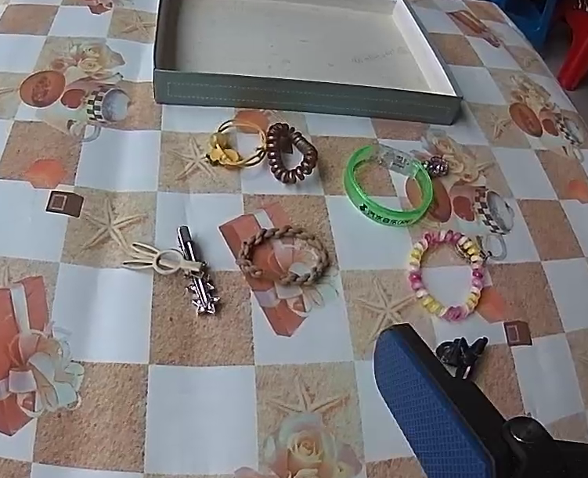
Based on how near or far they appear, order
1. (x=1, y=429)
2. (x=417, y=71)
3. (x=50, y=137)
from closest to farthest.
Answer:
(x=1, y=429) → (x=50, y=137) → (x=417, y=71)

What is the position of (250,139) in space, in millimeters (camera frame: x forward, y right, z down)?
(395, -35, -82)

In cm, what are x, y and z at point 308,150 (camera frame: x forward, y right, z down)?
(37.1, 1.2, -6.8)

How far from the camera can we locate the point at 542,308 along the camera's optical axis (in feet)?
1.18

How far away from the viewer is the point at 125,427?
24.7cm

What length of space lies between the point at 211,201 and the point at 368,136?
0.16m

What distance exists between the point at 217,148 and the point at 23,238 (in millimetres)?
162

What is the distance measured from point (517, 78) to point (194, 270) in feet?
1.55

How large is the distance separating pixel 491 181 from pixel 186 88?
29.1cm

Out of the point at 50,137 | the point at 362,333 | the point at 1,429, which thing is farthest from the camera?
the point at 50,137

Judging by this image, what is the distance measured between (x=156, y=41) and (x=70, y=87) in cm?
8.9

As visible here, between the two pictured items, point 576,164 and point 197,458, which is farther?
point 576,164

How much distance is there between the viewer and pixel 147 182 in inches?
13.67

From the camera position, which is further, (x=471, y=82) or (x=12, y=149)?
(x=471, y=82)

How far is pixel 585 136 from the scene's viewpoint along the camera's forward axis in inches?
19.83

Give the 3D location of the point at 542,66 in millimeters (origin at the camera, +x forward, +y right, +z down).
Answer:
(586, 364, -220)

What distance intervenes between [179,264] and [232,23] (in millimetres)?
308

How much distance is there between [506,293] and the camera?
35.9 cm

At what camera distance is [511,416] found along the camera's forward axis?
30.9 cm

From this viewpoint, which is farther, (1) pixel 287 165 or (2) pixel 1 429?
(1) pixel 287 165

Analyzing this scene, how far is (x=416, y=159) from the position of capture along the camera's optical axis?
39.7cm

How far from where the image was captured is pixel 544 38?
166.5 centimetres

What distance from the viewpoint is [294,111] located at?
16.73 inches
